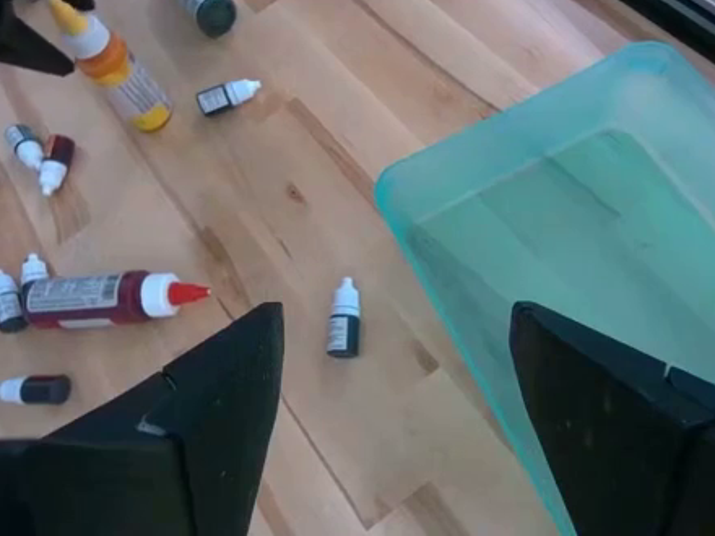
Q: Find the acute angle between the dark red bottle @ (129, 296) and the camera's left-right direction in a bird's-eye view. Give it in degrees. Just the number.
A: 3
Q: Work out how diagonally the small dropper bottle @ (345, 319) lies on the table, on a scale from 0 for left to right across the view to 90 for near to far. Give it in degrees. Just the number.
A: 88
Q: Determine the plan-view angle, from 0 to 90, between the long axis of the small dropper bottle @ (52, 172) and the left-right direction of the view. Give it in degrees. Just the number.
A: 83
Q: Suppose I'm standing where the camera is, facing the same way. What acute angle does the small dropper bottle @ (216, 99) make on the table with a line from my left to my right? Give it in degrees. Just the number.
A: 22
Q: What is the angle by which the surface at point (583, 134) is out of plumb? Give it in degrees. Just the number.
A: 90
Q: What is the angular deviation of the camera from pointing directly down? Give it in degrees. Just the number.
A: 22
